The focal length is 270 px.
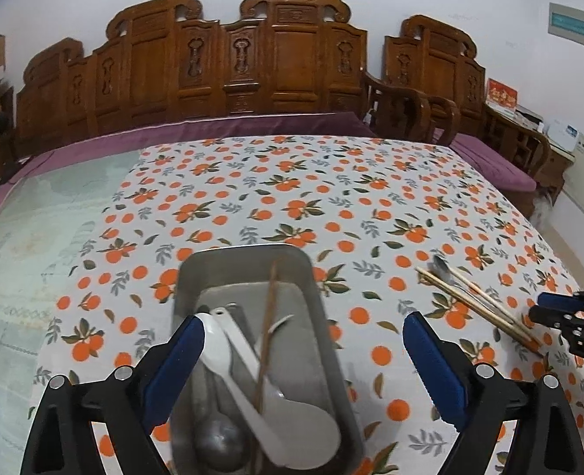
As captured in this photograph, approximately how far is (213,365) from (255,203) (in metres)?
0.26

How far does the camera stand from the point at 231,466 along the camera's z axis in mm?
146

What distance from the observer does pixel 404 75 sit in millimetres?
1115

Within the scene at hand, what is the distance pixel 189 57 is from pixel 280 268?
1216 millimetres

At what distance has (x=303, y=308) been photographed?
0.26 metres

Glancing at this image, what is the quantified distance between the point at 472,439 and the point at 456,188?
56.3 cm

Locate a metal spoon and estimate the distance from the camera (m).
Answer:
[218, 443], 0.157 m

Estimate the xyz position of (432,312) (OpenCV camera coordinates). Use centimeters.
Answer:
(15.7, 8.3, 26.1)

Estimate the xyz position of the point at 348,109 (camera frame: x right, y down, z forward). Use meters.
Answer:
(0.268, -0.623, 1.174)

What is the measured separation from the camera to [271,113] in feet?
3.80

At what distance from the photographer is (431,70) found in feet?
3.58

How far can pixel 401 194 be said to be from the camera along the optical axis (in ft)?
1.45

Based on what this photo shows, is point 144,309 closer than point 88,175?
Yes

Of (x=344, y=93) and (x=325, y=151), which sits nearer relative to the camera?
(x=325, y=151)

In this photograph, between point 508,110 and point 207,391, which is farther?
point 508,110

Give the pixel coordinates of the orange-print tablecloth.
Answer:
(305,191)

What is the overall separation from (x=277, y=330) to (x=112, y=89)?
142.4 centimetres

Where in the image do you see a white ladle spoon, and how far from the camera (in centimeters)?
(301, 426), 15.7 centimeters

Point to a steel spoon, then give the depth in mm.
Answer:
[444, 270], 294 mm

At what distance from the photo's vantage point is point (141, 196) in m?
0.41

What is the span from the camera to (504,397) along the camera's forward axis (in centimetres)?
4.8

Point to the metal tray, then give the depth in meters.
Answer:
(308,317), 0.256 meters
